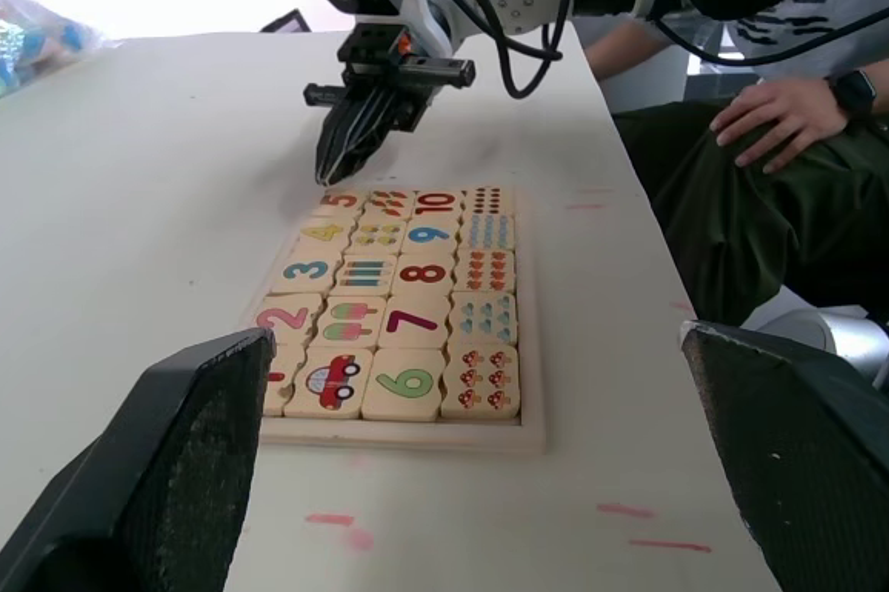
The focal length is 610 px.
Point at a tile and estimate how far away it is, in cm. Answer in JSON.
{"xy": [403, 383], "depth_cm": 22.7}
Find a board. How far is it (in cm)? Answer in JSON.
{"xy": [400, 289], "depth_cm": 27.7}
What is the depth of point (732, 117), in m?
0.76
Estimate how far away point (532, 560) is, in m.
0.17
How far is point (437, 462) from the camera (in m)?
0.20
